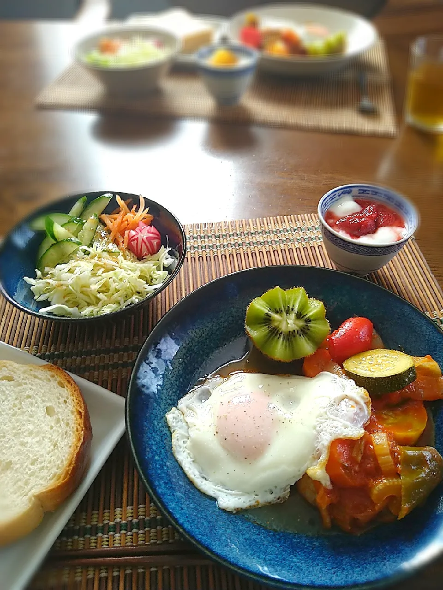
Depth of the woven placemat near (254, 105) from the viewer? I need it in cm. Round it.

About 74 cm.

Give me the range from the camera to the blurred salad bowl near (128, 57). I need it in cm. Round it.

About 75 cm.

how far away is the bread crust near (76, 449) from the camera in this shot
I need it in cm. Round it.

About 43 cm.

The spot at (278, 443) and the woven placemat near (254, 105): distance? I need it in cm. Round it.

About 45 cm.

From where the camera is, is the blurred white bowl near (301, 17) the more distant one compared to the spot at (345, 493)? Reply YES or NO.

YES.

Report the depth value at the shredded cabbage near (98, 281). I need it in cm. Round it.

About 50 cm.

